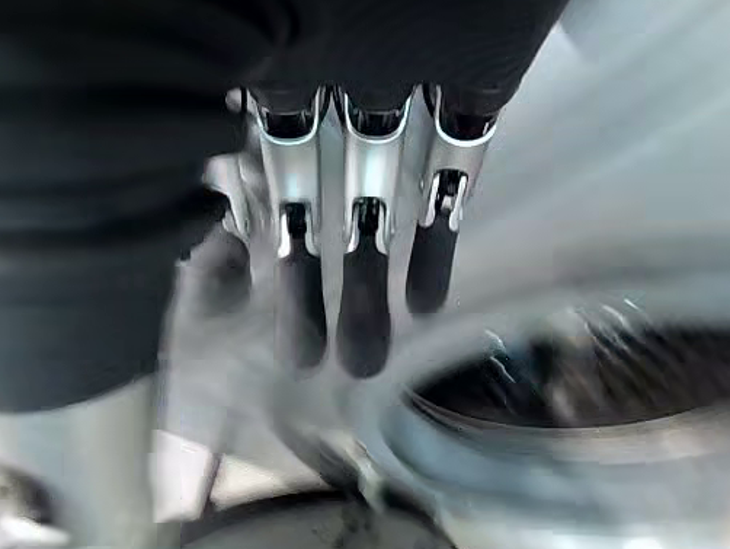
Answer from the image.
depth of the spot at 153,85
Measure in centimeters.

Depth: 5.6cm.

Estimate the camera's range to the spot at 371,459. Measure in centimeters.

That's 39.4cm.

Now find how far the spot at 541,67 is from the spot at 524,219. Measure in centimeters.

Best guess: 6.2cm.

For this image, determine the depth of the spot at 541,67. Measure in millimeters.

It's about 160mm away.

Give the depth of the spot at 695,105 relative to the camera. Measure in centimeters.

Roughly 16.5cm from the viewpoint.

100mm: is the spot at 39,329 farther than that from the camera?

No.

